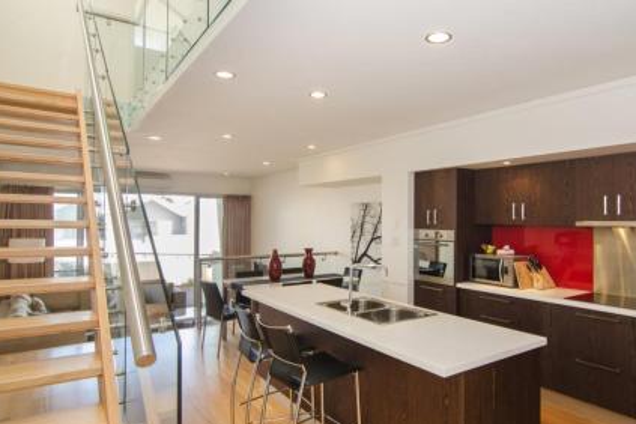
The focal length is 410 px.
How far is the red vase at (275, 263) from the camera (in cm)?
421.9
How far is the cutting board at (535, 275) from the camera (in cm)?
392.6
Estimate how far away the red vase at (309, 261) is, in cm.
432.4
